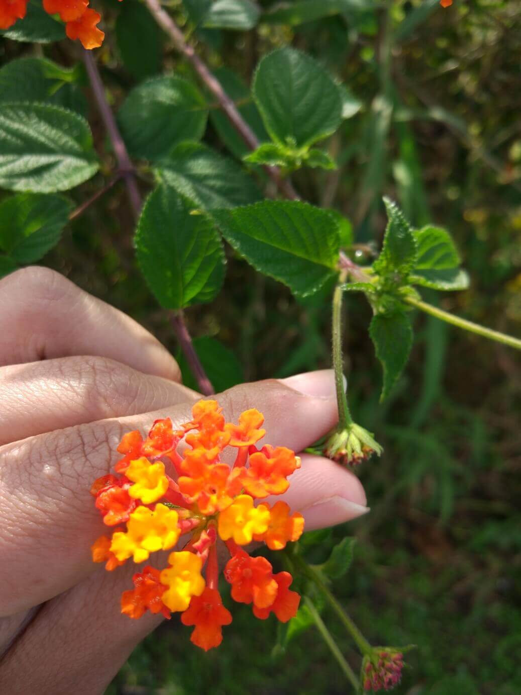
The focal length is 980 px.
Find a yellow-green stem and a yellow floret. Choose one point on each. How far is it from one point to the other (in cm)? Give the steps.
Yellow-green stem: pixel (339, 352), depth: about 19.6 cm
Yellow floret: pixel (146, 533), depth: about 16.7 cm
Difference in the image plane: about 4.7 cm
Depth difference = 19.6 - 16.7 = 2.9 cm
Distance = sqrt(difference in the image plane^2 + depth difference^2) = sqrt(4.7^2 + 2.9^2) = 5.5 cm
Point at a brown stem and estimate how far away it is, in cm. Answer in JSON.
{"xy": [135, 208], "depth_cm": 23.2}
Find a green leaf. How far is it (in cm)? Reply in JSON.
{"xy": [285, 242], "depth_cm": 21.0}
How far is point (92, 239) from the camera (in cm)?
31.4
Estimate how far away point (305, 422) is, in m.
0.204
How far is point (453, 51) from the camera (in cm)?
31.5
